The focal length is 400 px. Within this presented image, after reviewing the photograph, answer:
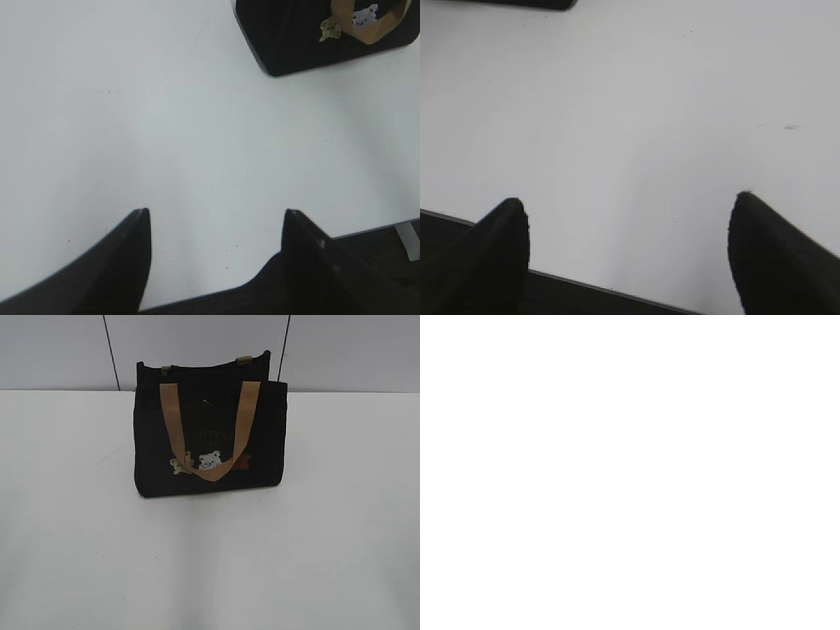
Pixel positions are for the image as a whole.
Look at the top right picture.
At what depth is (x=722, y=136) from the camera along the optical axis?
1.148ft

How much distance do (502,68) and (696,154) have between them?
20.7 centimetres

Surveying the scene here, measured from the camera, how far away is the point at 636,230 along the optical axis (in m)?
0.316

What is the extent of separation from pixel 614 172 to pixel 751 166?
115mm

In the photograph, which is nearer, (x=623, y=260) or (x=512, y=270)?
(x=512, y=270)

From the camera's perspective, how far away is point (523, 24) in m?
0.419

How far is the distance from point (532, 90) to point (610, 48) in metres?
0.089

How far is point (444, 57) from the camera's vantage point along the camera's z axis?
0.401 meters

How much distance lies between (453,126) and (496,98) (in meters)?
0.045

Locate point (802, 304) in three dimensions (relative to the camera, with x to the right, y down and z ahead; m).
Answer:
(0.033, 0.028, 0.077)

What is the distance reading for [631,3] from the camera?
0.427 metres

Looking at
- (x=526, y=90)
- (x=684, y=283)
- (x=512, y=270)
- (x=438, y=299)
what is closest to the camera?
(x=438, y=299)

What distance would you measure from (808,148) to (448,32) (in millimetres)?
369

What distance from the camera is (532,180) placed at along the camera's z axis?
0.338 metres

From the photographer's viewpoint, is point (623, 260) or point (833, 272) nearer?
point (833, 272)

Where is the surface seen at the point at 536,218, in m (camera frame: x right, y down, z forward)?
(-0.075, 0.049, 0.323)

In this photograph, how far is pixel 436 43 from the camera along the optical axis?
410 millimetres

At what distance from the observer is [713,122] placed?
0.356 meters

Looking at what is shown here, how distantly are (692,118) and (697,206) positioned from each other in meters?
0.084

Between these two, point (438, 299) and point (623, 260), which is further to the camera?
point (623, 260)

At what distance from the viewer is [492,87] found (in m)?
0.383

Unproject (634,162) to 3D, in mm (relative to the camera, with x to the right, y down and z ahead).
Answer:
(4, 4, 341)

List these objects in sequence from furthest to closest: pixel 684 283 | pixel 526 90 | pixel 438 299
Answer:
pixel 526 90
pixel 684 283
pixel 438 299
